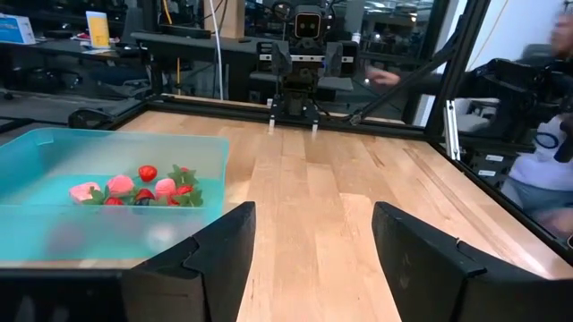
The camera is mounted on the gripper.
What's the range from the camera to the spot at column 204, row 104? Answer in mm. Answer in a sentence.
The range from the camera to the spot at column 204, row 104 is 766 mm.
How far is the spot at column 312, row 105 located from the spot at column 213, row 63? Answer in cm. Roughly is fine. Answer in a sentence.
In the real scene, the spot at column 312, row 105 and the spot at column 213, row 63 are separated by 44 cm, point to point.
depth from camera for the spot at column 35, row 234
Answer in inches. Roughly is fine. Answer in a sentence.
In this image, the depth of the spot at column 35, row 234 is roughly 11 in.
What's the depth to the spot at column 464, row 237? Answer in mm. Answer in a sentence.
The spot at column 464, row 237 appears at a camera distance of 390 mm.
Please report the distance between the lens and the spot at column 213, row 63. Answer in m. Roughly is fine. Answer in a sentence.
The camera sees the spot at column 213, row 63 at a depth of 0.99 m.
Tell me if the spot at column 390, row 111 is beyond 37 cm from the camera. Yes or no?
yes
